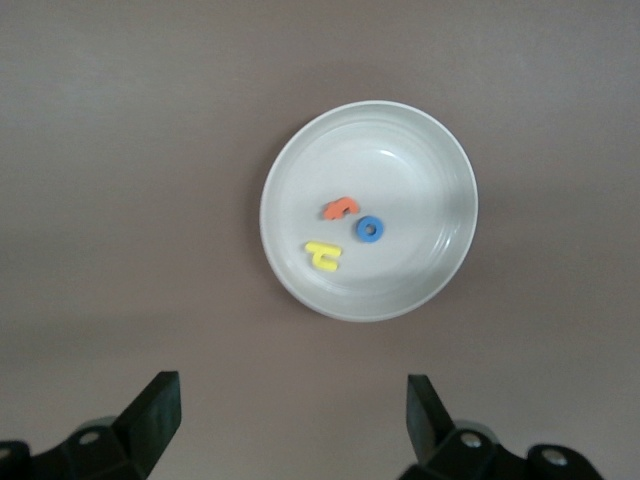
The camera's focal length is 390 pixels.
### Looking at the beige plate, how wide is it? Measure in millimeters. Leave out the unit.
199

